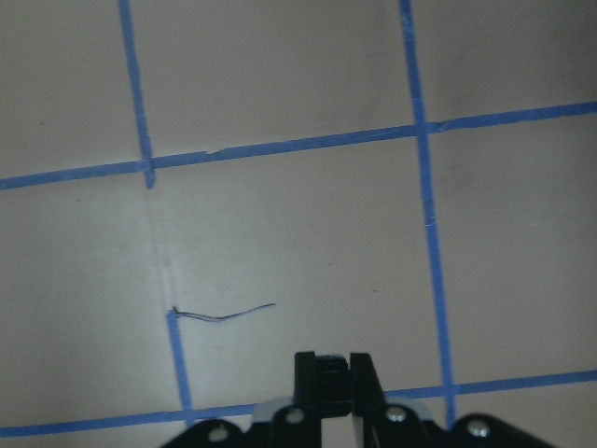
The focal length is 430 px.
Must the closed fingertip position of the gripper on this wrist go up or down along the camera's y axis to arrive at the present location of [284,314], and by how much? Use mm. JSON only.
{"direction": "down", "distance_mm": 24}

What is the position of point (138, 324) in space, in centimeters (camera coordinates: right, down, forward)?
(-15.0, 9.2, 40.4)

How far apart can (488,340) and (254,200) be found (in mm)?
249

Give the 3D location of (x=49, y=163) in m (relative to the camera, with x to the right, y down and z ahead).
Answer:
(-0.225, -0.056, 0.390)

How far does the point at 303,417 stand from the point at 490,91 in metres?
0.347

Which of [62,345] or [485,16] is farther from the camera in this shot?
[62,345]

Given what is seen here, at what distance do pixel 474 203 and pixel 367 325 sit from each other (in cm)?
14.4

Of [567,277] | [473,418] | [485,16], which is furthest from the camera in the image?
[567,277]

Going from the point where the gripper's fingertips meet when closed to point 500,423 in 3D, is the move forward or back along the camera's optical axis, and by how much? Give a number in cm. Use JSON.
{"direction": "back", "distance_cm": 5.2}

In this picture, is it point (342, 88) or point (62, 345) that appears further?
point (62, 345)

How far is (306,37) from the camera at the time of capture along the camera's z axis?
370 mm

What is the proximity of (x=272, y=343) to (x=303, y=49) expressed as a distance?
10.42 inches

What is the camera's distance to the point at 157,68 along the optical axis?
1.235 feet

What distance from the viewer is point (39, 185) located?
392 mm

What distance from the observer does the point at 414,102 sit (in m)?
0.374

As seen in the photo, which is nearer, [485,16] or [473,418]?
[473,418]

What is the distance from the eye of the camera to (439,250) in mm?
388

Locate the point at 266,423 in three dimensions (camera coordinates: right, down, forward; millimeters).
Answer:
(-9, 53, 116)

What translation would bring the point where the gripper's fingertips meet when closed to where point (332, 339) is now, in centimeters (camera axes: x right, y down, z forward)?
(1.8, 4.7, 24.0)

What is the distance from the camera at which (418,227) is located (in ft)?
1.268

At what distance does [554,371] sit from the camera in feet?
1.303

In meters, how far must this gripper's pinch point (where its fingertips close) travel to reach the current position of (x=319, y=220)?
0.236

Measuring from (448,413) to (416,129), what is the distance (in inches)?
10.39

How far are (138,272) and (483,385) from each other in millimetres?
336

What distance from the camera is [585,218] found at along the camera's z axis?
381mm

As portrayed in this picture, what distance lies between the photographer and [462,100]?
1.222 feet

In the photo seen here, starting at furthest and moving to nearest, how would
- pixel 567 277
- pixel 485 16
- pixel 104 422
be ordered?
pixel 104 422
pixel 567 277
pixel 485 16
